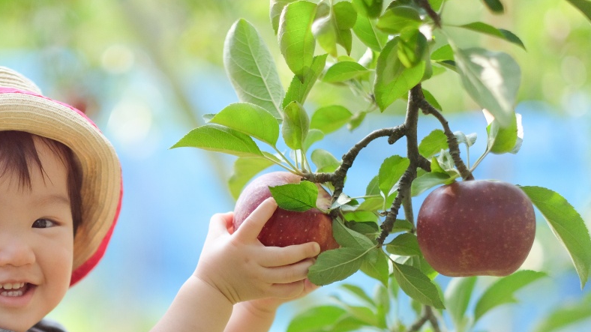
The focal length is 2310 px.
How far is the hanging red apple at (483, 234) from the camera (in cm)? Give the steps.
Edges: (416, 227), (536, 227)
True size ≈ 8.1 cm
Apparent size = 536 - 416 = 120 px
Depth = focal length · true size / apparent size = 2310 · 8.1 / 120 = 155.9 cm
